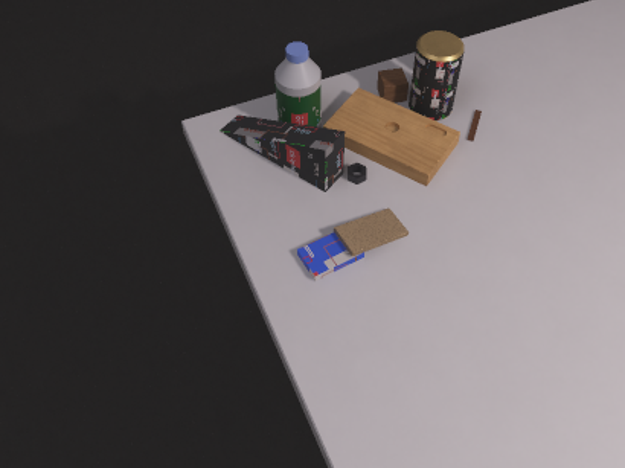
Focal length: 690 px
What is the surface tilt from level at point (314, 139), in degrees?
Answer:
24 degrees
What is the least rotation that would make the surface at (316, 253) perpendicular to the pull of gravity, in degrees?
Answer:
0 degrees
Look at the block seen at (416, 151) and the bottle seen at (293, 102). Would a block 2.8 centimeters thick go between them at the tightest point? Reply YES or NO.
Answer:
NO
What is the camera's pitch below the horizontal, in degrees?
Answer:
54 degrees
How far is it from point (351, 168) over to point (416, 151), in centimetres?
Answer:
9.4 centimeters
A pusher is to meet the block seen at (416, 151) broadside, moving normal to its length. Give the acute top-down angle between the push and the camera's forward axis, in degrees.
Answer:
34 degrees
